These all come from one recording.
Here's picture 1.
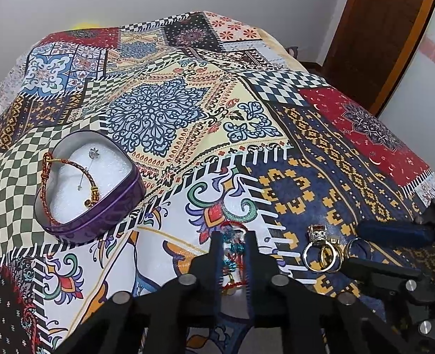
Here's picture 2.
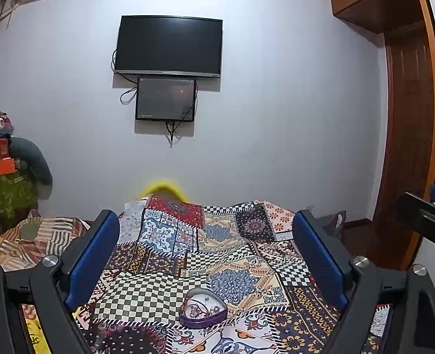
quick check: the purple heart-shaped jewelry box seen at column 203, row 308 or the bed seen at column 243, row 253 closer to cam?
I'd say the purple heart-shaped jewelry box.
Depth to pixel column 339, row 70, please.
The depth is 1698 mm.
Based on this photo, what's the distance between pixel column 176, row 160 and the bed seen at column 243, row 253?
It's about 1072 mm.
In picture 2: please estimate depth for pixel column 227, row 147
The camera is 1676 mm from pixel column 227, row 147.
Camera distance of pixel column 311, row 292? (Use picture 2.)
I'd estimate 489 mm.
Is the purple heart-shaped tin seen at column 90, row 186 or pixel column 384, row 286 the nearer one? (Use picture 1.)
Pixel column 384, row 286 is closer.
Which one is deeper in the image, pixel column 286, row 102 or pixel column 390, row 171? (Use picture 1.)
That's pixel column 286, row 102.
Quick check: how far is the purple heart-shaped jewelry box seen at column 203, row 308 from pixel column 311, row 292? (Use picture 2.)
It comes to 258 mm.
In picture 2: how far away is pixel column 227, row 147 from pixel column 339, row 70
It's about 1225 mm.
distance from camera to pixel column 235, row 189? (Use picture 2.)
Looks like 1767 mm.
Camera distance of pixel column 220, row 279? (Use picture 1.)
Estimated at 80 mm.
